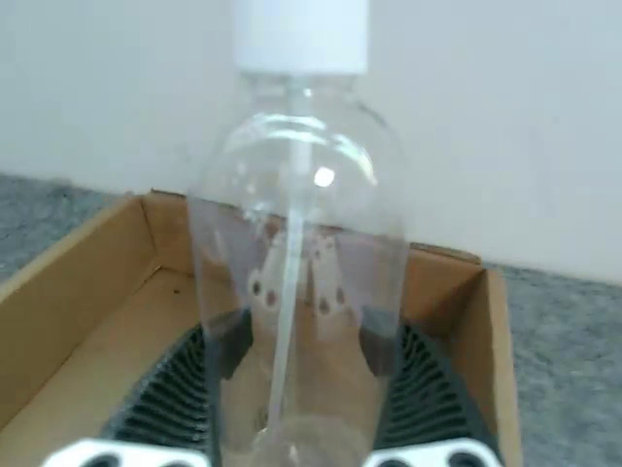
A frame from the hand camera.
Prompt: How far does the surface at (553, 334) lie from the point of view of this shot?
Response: The depth is 19.0 centimetres.

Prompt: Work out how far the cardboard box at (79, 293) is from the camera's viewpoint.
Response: That's 16.9 centimetres.

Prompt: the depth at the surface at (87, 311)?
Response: The surface at (87, 311) sits about 17.5 centimetres away.

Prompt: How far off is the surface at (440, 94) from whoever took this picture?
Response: Close to 19.2 centimetres.

